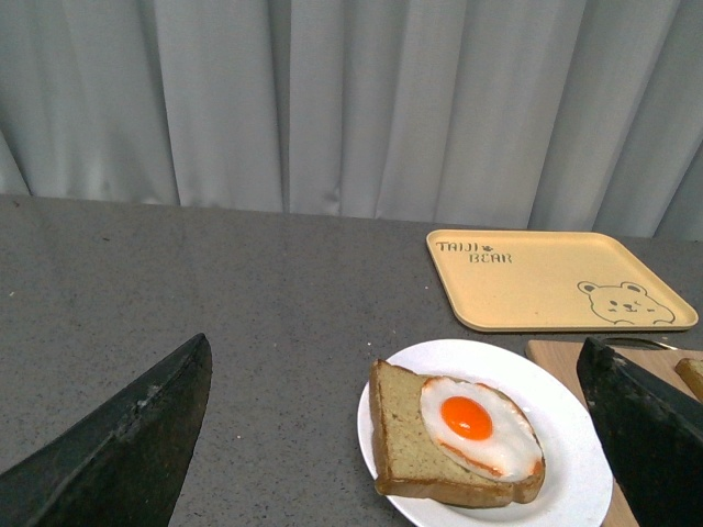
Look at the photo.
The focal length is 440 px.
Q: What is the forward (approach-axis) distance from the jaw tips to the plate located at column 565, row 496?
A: Approx. 0.120 m.
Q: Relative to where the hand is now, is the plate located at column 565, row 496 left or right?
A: That's right.
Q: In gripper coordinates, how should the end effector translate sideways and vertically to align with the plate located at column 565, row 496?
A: The gripper should go 0.152 m right and 0.246 m down.
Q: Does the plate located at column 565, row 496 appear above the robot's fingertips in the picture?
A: No.
